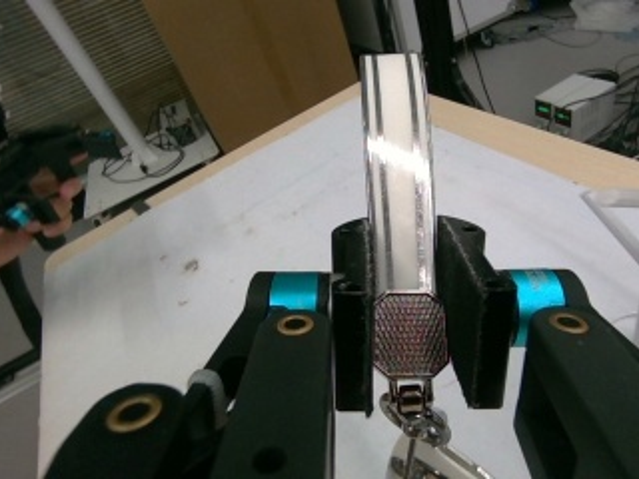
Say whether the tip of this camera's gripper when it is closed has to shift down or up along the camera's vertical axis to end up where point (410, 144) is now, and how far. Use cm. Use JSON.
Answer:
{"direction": "up", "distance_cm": 3.2}

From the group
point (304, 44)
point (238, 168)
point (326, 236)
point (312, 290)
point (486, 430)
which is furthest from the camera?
point (304, 44)

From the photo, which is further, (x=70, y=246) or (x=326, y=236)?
(x=70, y=246)

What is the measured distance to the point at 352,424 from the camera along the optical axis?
289 mm

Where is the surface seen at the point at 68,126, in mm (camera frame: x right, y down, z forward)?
(-249, -113, 455)

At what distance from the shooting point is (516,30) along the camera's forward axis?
7.231 feet

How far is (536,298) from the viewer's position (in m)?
0.078

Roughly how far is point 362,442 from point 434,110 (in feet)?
1.548

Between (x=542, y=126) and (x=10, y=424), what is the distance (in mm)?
1904

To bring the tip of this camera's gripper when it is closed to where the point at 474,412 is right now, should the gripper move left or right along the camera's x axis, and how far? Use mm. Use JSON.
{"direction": "right", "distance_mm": 78}

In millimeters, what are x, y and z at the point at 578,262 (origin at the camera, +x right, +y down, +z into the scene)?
(198, 18, 313)

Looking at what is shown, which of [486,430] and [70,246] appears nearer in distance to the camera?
[486,430]

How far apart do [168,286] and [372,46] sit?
200.7 cm

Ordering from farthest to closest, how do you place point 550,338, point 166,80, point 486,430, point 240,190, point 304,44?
point 166,80, point 304,44, point 240,190, point 486,430, point 550,338

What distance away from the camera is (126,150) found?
8.705 ft

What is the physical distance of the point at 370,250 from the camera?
9.8 cm

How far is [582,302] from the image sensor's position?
0.078 m

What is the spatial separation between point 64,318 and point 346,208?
337 mm

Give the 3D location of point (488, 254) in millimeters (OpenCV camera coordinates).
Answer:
(142, 13, 353)

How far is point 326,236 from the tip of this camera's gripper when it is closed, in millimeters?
339

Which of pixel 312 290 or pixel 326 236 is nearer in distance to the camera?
pixel 312 290

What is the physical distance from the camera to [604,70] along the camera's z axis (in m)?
1.640

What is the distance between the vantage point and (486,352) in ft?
0.258

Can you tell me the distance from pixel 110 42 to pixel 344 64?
1737mm

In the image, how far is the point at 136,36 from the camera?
3.002 m

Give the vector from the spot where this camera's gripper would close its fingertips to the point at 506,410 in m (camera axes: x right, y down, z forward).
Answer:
(0.096, 0.097, 0.145)

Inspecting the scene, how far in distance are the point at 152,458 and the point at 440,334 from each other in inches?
2.57
